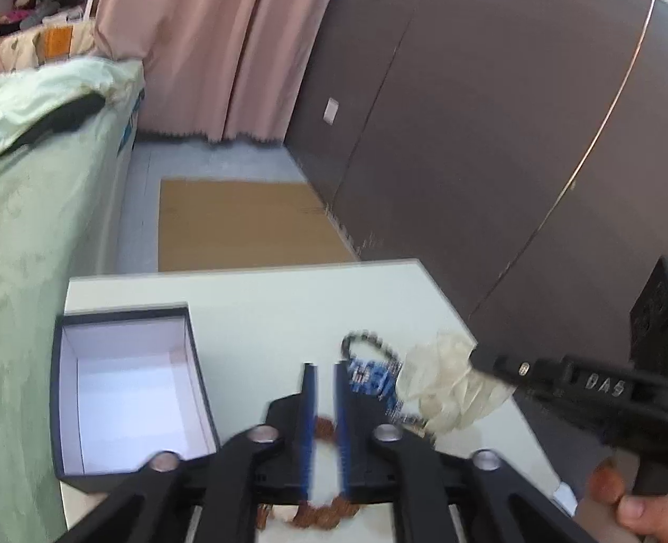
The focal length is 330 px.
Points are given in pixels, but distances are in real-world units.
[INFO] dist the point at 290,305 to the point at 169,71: 145.0 cm
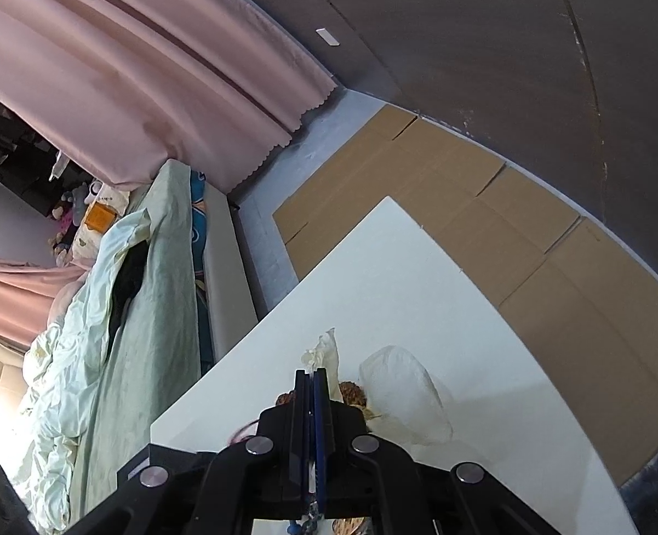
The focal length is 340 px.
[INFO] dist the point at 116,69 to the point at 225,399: 152.9 cm
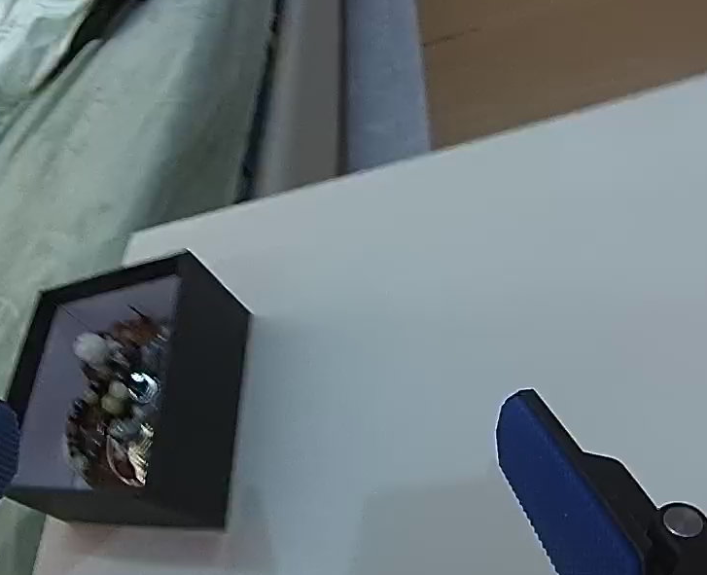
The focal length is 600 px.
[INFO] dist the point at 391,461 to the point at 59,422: 17.6 cm
